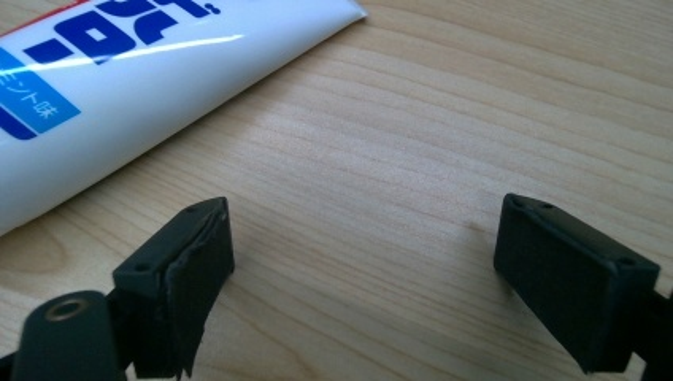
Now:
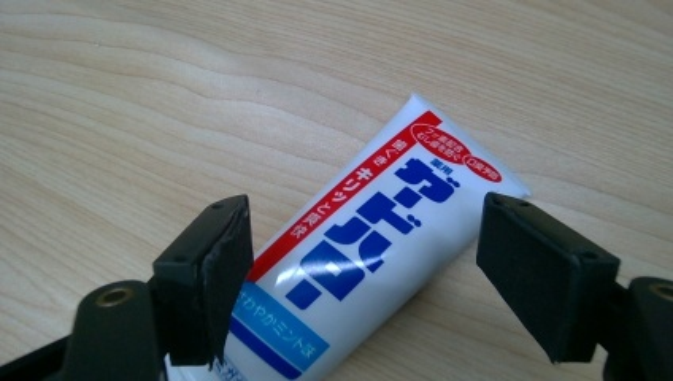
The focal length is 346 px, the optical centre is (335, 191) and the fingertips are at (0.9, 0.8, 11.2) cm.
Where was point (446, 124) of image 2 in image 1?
out of view
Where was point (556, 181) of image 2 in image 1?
[399, 11]
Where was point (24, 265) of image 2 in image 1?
out of view
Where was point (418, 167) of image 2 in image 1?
out of view
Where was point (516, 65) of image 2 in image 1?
out of view
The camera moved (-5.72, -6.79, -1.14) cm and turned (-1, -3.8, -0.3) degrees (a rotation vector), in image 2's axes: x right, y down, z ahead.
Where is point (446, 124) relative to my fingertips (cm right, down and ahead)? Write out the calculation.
In image 1: out of view, so can't triangulate
Estimated depth ≈ 13.4 cm
Right of the camera = (x − centre x) × depth ÷ focal length = (446 − 335) × 13.4 ÷ 346 = 4.3 cm
Down from the camera = (y − centre y) × depth ÷ focal length = (124 − 191) × 13.4 ÷ 346 = -2.6 cm
From the fingertips = (right, down, depth) − fingertips = (4.3, -2.6, 13.4) − (0.9, 0.8, 11.2) = (3.4, -3.4, 2.2) cm
Between the fingers? no
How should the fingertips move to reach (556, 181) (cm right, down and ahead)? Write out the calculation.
In image 1: (399, 11)
Lens distortion: small
Without the rotation = (399, 11) rotated by (1, 3.8, 0.3) degrees = (425, 1)
Disparity in y = 1 − 181 = -180 px
Pixels from centre = 1 − 191 = -190 px
Depth = (focal length × move down − pixels from centre × move ahead) ÷ disparity = (346 × (-6.79) − (-190) × (-1.14)) ÷ (-180) = (-2349.34 − 216.6) ÷ (-180) = -2565.94 ÷ (-180) = 14.3 cm
Right of the camera = (x − centre x) × depth ÷ focal length = (556 − 335) × 14.3 ÷ 346 = 9.1 cm
Down from the camera = (y − centre y) × depth ÷ focal length = (181 − 191) × 14.3 ÷ 346 = -0.4 cm
From the fingertips = (right, down, depth) − fingertips = (9.1, -0.4, 14.3) − (0.9, 0.8, 11.2) = (8.2, -1.2, 3.1) cm
Between the fingers? no
